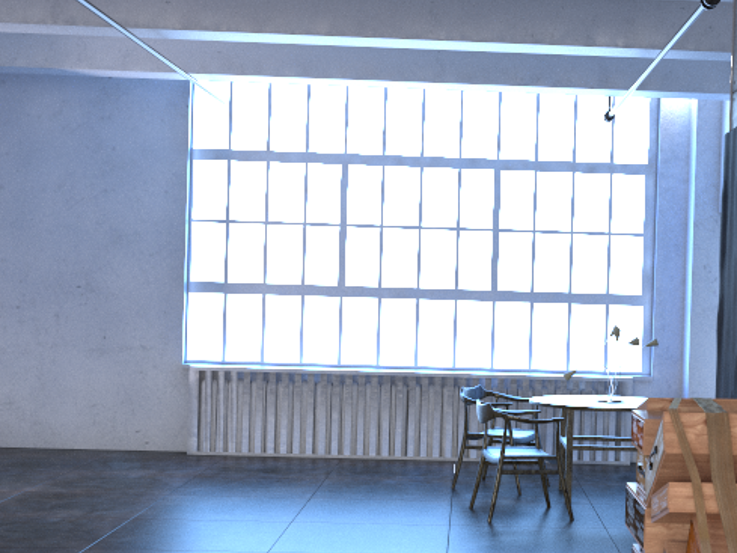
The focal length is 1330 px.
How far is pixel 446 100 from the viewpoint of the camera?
13.4 metres

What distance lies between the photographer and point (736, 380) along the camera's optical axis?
6.28 metres

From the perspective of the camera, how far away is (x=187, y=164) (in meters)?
13.5

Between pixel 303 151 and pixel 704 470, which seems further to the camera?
pixel 303 151

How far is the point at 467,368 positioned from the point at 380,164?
221 cm

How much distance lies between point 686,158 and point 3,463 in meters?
7.04

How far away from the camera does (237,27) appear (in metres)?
9.87

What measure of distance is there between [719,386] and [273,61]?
6214 mm

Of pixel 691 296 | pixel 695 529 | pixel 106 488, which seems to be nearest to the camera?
pixel 695 529

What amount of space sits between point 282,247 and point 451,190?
177 centimetres

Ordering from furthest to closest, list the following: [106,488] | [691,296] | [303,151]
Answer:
[303,151], [691,296], [106,488]

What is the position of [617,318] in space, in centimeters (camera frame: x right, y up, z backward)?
(250, -42, -1326)

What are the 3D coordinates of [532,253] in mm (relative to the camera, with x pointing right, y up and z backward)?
(1646, 229, -13327)

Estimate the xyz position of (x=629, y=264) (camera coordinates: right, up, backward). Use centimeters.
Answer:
(262, 12, -1326)

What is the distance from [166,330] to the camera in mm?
13480

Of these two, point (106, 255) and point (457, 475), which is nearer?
point (457, 475)

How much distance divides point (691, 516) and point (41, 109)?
1096 centimetres

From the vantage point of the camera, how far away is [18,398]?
1358cm

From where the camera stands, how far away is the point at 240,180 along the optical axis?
534 inches

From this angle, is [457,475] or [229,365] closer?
[457,475]

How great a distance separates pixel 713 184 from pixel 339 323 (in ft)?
12.9

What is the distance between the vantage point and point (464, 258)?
527 inches

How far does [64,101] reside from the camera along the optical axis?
13.6m
